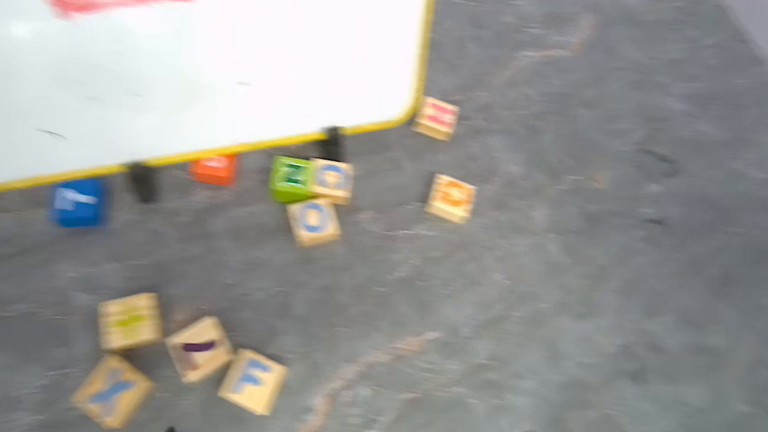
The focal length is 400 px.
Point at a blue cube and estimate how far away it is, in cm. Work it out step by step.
Pixel: (78, 196)
Opposite edges: (77, 179), (77, 226)
Apparent size = 226 − 179 = 47 px
True size ≈ 3.3 cm
Depth = focal length × true size ÷ apparent size = 400 × 3.3 ÷ 47 = 28.1 cm
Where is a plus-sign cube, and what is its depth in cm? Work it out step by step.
Pixel: (289, 184)
Opposite edges: (290, 157), (290, 202)
Apparent size = 202 − 157 = 45 px
True size ≈ 3.5 cm
Depth = focal length × true size ÷ apparent size = 400 × 3.5 ÷ 45 = 31.1 cm
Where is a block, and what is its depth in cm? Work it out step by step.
Pixel: (116, 387)
Opposite edges: (90, 374), (136, 411)
Apparent size = √((136 − 90)² + (411 − 374)²) = 59 px
True size ≈ 3.6 cm
Depth = focal length × true size ÷ apparent size = 400 × 3.6 ÷ 59 = 24.4 cm
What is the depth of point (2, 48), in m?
0.233
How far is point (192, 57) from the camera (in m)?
0.267
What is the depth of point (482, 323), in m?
0.304
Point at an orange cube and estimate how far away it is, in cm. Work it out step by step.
Pixel: (214, 170)
Opposite edges: (189, 170), (235, 170)
Apparent size = 235 − 189 = 46 px
True size ≈ 3.5 cm
Depth = focal length × true size ÷ apparent size = 400 × 3.5 ÷ 46 = 30.4 cm
